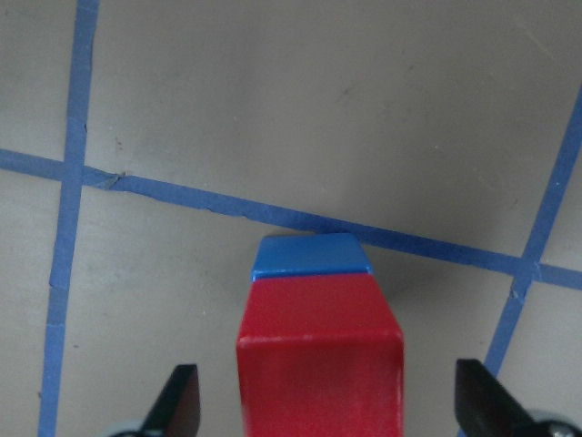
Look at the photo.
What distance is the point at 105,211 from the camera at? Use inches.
roughly 8.4 inches
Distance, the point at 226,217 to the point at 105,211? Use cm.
roughly 6.1 centimetres
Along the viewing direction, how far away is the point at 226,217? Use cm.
roughly 21.3 centimetres
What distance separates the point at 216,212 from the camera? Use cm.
roughly 21.3 centimetres
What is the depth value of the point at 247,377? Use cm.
roughly 12.8 centimetres
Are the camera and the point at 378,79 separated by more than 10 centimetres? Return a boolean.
true
